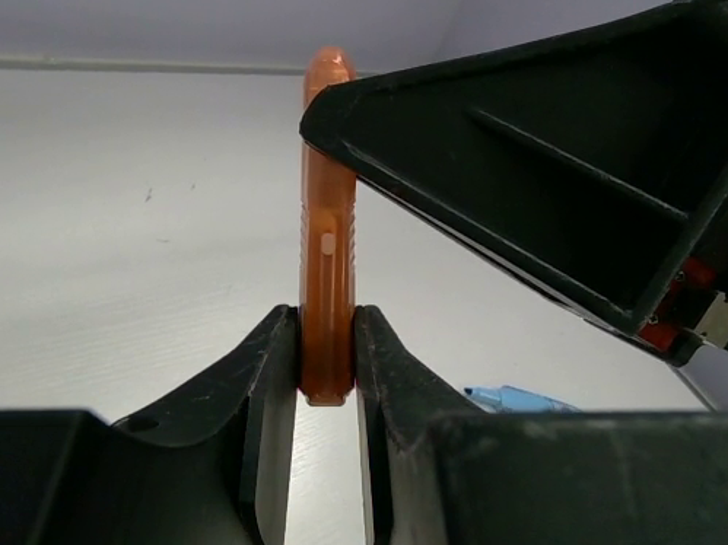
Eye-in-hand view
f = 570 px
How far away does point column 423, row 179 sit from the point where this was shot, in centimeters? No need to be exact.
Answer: It's roughly 12 cm from the lens.
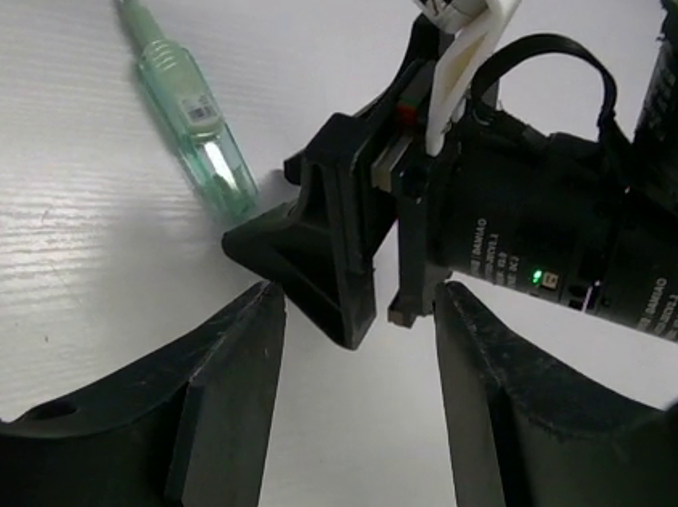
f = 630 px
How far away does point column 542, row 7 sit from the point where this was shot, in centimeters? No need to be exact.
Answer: It's roughly 51 cm from the lens.
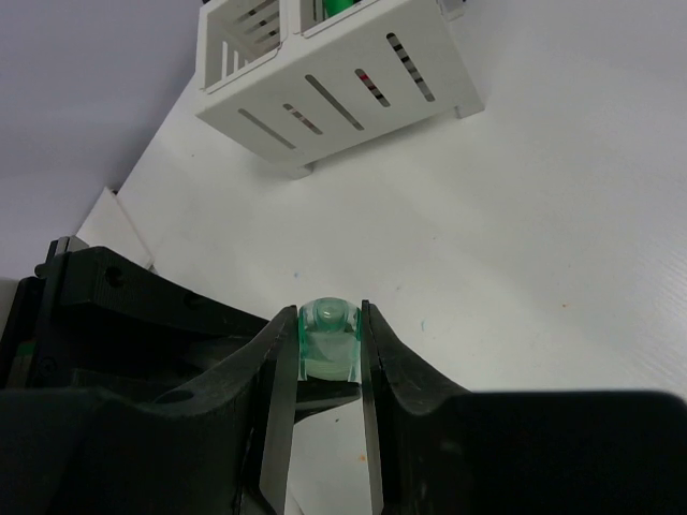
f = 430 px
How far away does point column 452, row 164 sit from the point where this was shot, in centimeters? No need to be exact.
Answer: It's roughly 34 cm from the lens.
